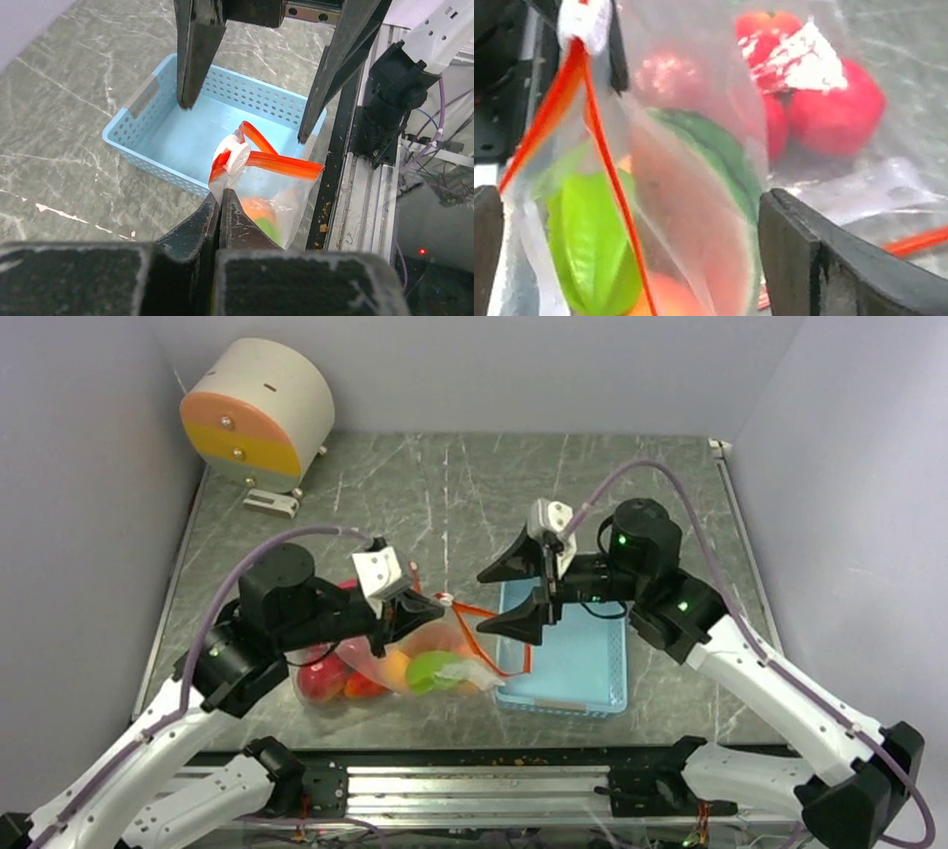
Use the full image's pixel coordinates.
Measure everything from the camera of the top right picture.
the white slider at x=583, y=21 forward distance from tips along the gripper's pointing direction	3.4 cm
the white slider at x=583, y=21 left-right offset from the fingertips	1.5 cm left
